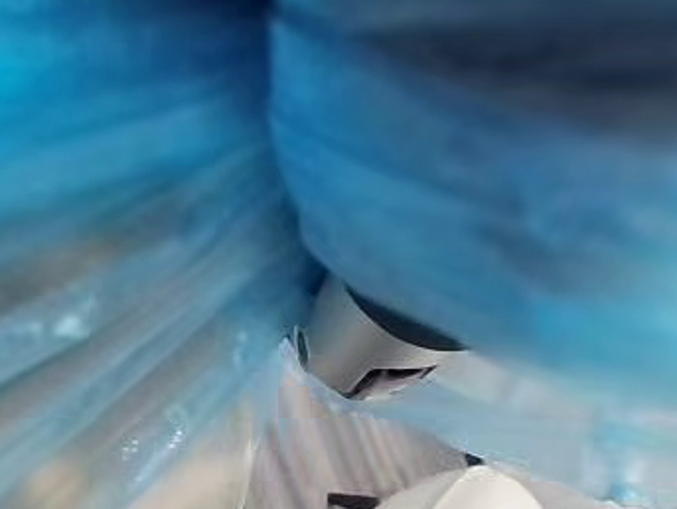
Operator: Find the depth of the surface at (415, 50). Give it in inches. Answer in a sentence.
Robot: By my estimate, the surface at (415, 50) is 3.2 in from the camera.
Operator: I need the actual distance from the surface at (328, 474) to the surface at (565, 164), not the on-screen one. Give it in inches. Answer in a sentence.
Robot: The vector from the surface at (328, 474) to the surface at (565, 164) has a length of 39.9 in.
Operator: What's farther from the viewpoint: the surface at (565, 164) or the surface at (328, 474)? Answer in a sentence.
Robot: Of the surface at (565, 164) and the surface at (328, 474), the camera is farther from the surface at (328, 474).
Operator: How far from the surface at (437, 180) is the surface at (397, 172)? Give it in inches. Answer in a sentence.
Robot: distance from the surface at (397, 172) to the surface at (437, 180) is roughly 0.3 in
